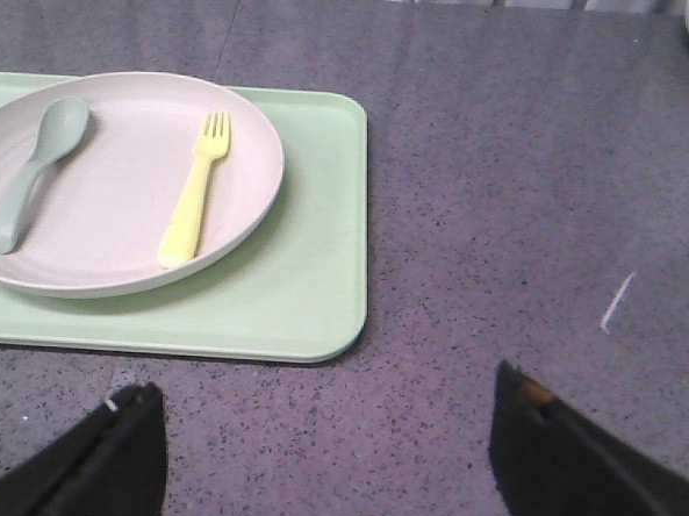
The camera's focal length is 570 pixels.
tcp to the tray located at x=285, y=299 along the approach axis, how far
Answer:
About 0.211 meters.
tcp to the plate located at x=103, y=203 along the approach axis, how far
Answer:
About 0.281 meters.
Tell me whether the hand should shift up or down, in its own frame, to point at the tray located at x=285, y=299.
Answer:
Down.
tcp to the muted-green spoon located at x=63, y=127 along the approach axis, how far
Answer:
About 0.352 meters.
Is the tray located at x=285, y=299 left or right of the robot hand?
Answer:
Left.
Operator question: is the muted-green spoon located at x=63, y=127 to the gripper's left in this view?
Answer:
Yes.
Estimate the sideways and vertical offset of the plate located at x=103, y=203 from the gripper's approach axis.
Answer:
Left by 0.147 meters, then down by 0.027 meters.
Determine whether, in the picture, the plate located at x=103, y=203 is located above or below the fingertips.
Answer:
Above.
